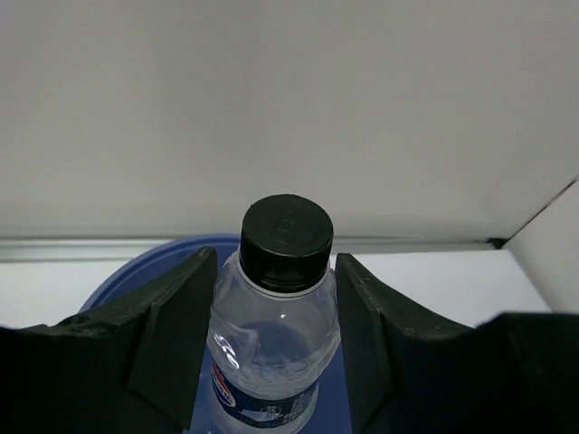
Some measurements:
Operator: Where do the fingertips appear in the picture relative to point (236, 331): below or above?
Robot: The fingertips appear above point (236, 331) in the picture.
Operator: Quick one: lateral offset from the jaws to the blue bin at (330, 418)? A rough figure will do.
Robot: From here, 4 centimetres to the right.
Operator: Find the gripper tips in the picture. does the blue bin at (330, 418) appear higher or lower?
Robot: In the picture, the blue bin at (330, 418) appears lower than the gripper tips.
